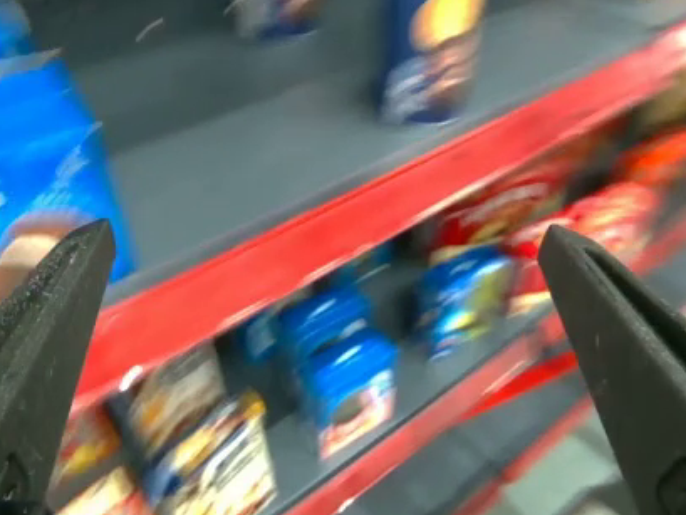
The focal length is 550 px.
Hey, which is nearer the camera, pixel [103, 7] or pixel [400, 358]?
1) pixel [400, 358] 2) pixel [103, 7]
2) pixel [103, 7]
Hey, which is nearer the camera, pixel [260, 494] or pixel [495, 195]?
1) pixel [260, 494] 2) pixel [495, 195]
1) pixel [260, 494]
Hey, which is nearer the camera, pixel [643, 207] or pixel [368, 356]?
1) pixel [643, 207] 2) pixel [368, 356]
2) pixel [368, 356]
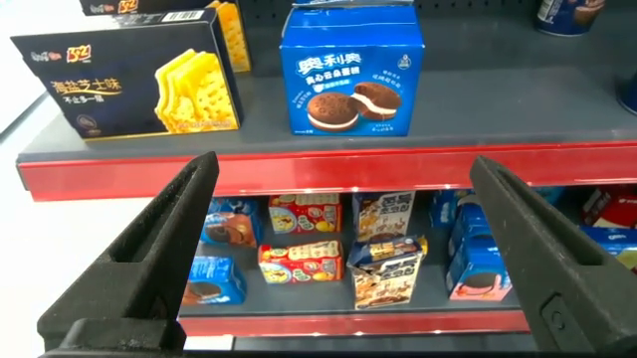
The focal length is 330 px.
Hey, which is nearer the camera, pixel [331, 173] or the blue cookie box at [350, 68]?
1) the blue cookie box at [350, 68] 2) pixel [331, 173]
1) the blue cookie box at [350, 68]
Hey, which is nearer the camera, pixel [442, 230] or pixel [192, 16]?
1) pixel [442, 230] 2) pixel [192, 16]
2) pixel [192, 16]
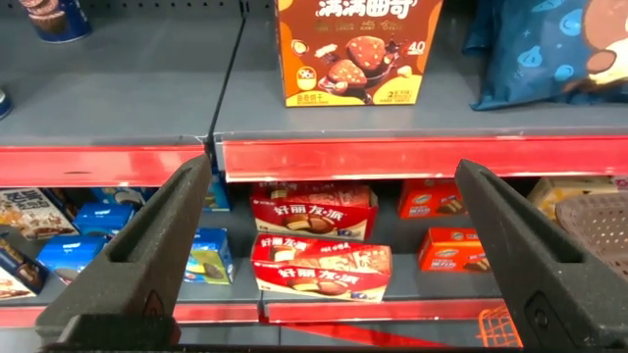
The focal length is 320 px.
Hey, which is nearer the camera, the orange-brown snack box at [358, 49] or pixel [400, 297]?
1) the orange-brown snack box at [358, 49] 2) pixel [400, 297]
1) the orange-brown snack box at [358, 49]
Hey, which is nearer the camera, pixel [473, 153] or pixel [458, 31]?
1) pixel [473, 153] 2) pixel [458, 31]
1) pixel [473, 153]
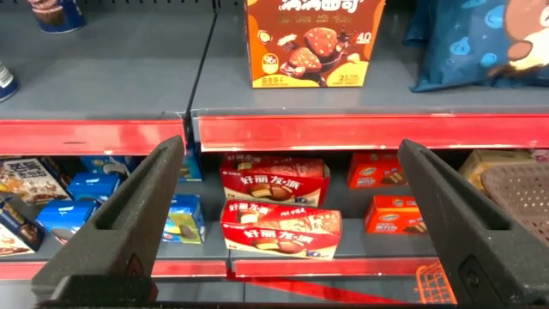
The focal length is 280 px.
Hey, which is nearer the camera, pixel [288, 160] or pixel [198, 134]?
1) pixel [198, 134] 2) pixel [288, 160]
1) pixel [198, 134]
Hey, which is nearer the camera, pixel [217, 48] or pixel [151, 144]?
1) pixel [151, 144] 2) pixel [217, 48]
1) pixel [151, 144]
